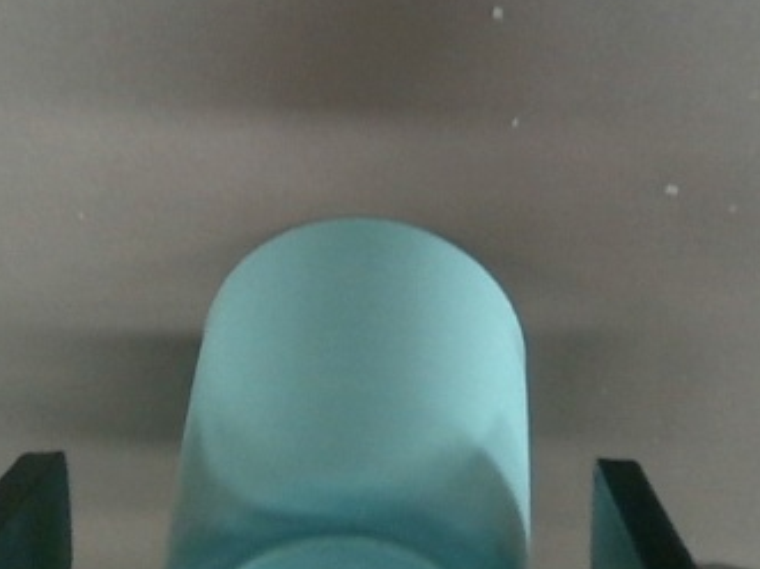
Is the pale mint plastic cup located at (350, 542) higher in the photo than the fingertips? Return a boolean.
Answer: False
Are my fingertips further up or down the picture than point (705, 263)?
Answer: Down
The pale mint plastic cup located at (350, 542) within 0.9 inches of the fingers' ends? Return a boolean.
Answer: False
